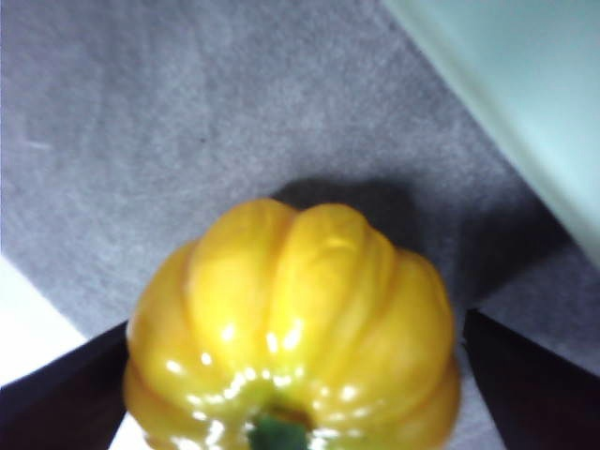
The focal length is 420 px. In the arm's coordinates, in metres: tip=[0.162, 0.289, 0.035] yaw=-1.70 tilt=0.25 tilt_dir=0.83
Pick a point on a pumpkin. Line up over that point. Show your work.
Pumpkin: pixel (295, 320)
Spot straight below the gripper: (310, 325)
Error right in the picture ≈ 0.004 m
Error up in the picture ≈ 0.021 m
Picture right, in the arm's axes = (cos(yaw), sin(yaw)) = (cos(-1.70), sin(-1.70)) = (-0.129, -0.992)
Picture up, in the arm's axes = (-sin(yaw), cos(yaw)) = (0.992, -0.129)
Move = error right * picture right + error up * picture up = 0.004 * (-0.129, -0.992) + 0.021 * (0.992, -0.129) = (0.020, -0.007) m
New position = tip + move = (0.162, 0.289) + (0.020, -0.007) = (0.182, 0.282) m
Length of the move = sqrt(0.020^2 + (-0.007)^2) = 0.021 m
Already lined up (within 0.02 m)? 0.021 >= 0.02, so no
